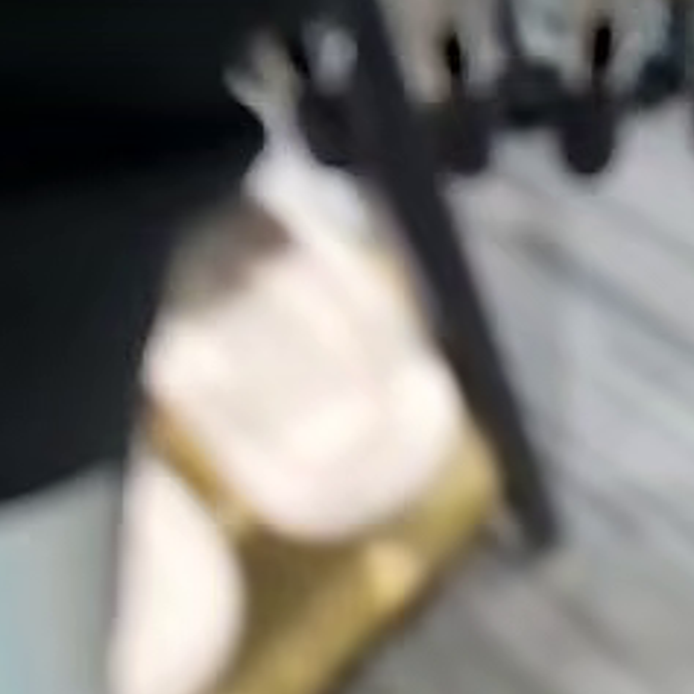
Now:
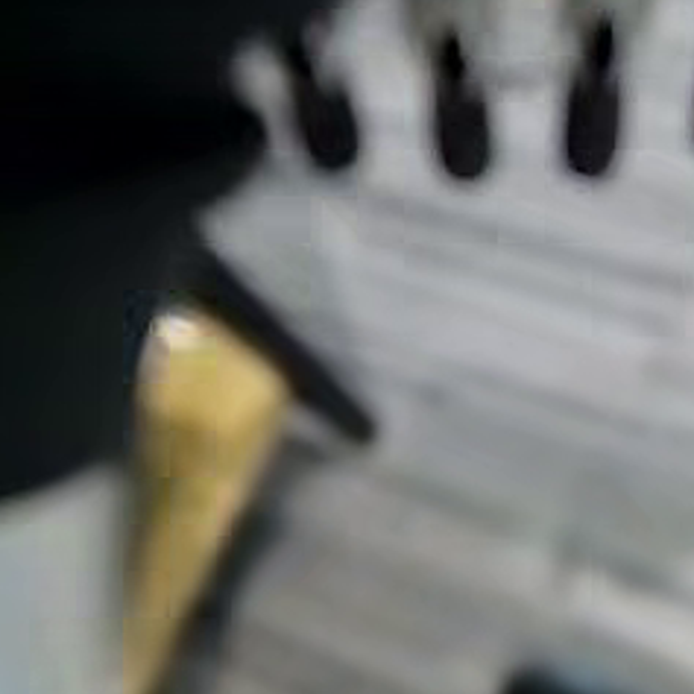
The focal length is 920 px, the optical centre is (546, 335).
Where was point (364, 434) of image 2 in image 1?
[546, 541]
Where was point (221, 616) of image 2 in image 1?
[357, 679]
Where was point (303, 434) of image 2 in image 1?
[495, 529]
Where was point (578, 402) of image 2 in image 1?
out of view
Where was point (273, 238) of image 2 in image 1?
[518, 313]
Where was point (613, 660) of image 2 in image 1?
out of view
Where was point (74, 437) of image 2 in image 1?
on the gripper
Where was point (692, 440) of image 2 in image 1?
out of view
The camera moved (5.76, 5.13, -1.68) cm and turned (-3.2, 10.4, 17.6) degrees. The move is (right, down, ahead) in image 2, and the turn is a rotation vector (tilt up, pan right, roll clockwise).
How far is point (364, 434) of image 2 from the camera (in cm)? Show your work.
Same point in image 1: (546, 541)
Lens distortion: small
Without the rotation = (546, 541) rotated by (3.2, -10.4, -17.6) degrees = (436, 506)
Shift in x = 436 - 364 = 72 px
Pixels from centre = 436 - 546 = -110 px
Depth = (focal length * move right - pixels from centre * move ahead) / shift = (920 * 5.76 - (-110) * (-1.68)) / 72 = (5299.2 - 184.8) / 72 = 5114.4 / 72 = 71.0 cm
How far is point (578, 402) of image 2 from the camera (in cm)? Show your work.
Same point in image 1: out of view, so can't triangulate
Estimated depth ≈ 70.8 cm
